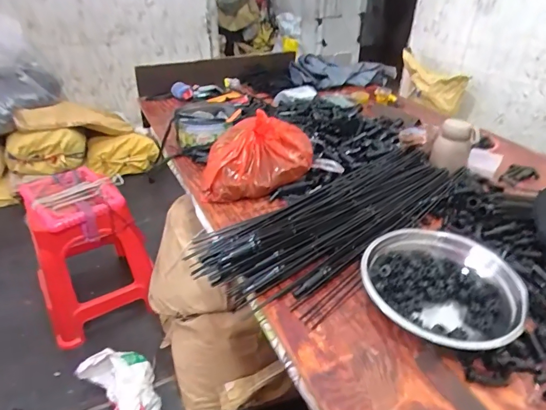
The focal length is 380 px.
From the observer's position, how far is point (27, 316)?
1.484 m

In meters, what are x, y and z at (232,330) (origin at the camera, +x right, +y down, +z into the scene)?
(-0.104, 0.326, 0.996)

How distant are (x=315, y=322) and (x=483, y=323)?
0.789ft

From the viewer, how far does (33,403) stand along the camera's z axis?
121.7 cm

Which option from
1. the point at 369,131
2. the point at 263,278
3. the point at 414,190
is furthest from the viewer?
the point at 369,131

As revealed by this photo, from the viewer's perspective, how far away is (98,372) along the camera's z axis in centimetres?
119.5

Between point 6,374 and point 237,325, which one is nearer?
point 237,325

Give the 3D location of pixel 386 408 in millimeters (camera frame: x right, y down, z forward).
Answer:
(135, 241, 457)

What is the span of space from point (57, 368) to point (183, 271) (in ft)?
2.090

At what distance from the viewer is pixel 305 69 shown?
1575 mm

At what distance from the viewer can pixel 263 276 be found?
610mm

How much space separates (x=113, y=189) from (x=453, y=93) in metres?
1.787

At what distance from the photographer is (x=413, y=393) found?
0.474 metres

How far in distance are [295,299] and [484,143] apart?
78.8 cm

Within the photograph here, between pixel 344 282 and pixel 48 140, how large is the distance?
7.002 feet

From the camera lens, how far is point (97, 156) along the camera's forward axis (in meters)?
2.327

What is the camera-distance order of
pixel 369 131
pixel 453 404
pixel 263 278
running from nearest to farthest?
pixel 453 404 < pixel 263 278 < pixel 369 131

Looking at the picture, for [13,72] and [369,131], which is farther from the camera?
[13,72]

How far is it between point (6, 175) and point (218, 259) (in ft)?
6.718

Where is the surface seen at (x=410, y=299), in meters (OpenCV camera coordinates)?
(0.209, 0.144, 0.586)

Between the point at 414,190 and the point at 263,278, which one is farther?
the point at 414,190

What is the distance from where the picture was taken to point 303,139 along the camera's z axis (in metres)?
0.906

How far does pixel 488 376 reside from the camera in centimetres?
49.1
